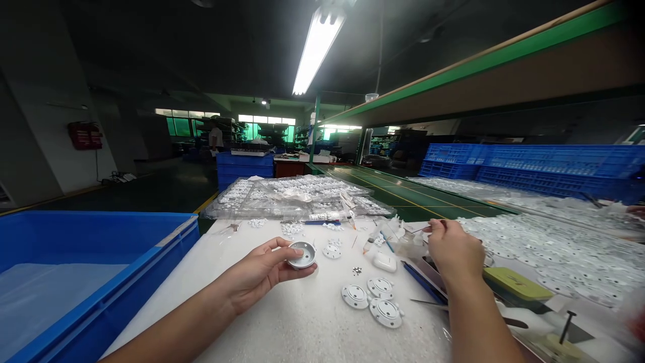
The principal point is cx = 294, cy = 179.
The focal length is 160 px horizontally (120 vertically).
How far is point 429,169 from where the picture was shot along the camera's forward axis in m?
1.698

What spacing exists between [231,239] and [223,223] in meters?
0.133

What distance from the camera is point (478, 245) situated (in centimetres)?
24.1

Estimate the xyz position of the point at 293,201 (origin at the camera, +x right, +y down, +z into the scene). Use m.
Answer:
(-0.005, 0.109, 0.578)

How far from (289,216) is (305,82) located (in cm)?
149.7

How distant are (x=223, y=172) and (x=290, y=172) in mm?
858

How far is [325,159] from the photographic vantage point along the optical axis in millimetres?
2051

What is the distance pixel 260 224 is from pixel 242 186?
38.2 cm

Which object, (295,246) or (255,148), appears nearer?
(295,246)

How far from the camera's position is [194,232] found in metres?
0.427

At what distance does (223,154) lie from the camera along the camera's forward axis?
1779mm

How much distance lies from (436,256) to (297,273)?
22.5cm

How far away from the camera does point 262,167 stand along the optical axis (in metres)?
1.978

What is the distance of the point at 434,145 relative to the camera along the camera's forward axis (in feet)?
5.581

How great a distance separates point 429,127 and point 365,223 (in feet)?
34.844

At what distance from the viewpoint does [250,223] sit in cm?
47.1

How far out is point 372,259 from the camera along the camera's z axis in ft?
1.158

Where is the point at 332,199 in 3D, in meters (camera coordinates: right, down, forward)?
(0.156, 0.113, 0.652)

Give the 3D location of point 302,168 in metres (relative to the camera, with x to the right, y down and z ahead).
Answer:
(0.094, -0.189, 2.099)
